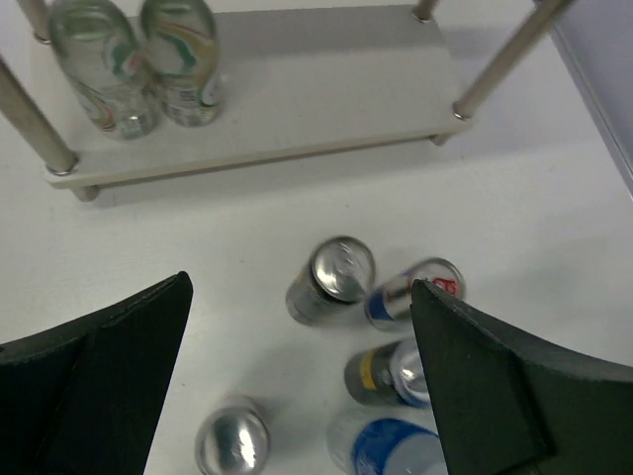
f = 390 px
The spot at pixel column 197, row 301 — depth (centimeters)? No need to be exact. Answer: 42 centimeters
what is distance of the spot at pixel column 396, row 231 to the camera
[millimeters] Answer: 495 millimeters
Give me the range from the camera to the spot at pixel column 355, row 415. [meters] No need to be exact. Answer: 0.41 meters
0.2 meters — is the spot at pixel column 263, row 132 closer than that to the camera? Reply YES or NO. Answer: NO
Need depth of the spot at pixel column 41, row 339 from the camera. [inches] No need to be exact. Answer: 3 inches
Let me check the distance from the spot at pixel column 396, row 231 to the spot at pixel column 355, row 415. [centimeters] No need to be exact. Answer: 22 centimeters
